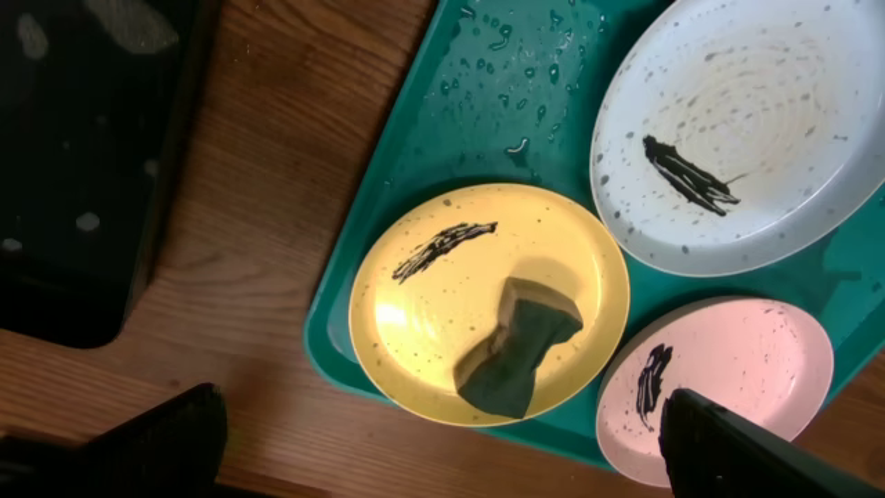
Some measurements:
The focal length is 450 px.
- keeping the gripper still, which horizontal direction in the frame should the wet foamy sponge located at (539, 316) go to line up with it? Answer in JSON.
- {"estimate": "left"}
- From the camera's perspective, does the yellow-green plate located at (422, 317) sit right or left of the hand? Answer in JSON.
- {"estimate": "left"}
